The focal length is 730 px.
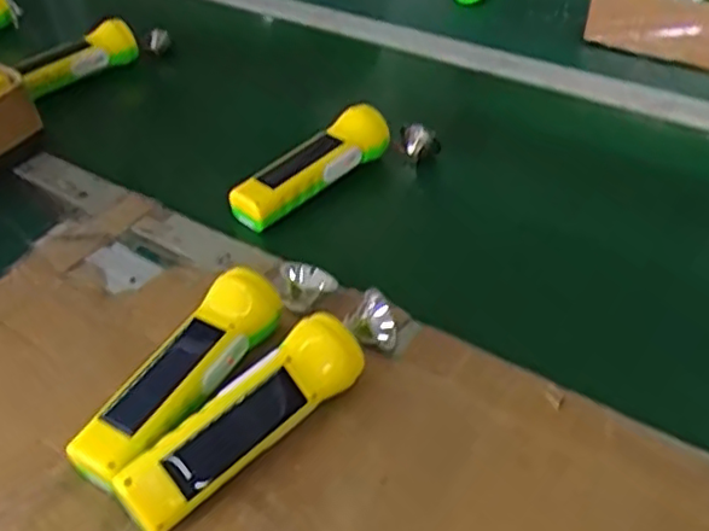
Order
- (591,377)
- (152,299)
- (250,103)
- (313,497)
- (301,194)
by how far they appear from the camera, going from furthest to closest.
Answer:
(250,103)
(591,377)
(301,194)
(152,299)
(313,497)

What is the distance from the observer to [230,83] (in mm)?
1270

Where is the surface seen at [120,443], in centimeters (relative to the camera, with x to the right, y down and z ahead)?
(-13.9, 10.6, 43.4)

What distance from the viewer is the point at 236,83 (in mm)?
1291

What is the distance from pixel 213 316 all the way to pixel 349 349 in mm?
99

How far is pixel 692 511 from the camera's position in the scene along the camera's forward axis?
41.6 centimetres

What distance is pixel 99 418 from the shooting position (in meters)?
0.445

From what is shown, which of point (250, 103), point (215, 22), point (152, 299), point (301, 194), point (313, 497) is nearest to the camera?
point (313, 497)

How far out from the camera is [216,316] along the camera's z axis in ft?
1.646

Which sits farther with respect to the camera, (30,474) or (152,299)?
(152,299)

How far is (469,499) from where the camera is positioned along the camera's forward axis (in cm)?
42.6

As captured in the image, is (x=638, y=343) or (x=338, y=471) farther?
(x=638, y=343)

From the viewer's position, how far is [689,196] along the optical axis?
2.965ft

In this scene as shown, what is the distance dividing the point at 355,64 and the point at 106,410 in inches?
53.01

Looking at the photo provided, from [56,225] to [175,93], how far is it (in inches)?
20.22

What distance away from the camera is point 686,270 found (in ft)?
2.989

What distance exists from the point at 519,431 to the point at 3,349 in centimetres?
36.8

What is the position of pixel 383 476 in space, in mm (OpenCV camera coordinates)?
(17, 127, 439)

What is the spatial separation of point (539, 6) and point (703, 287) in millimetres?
426

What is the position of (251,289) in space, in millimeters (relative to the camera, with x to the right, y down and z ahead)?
(-72, 16, 511)

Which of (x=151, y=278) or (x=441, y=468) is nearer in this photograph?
(x=441, y=468)

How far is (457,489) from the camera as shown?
43.1 cm

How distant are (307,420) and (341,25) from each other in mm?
611
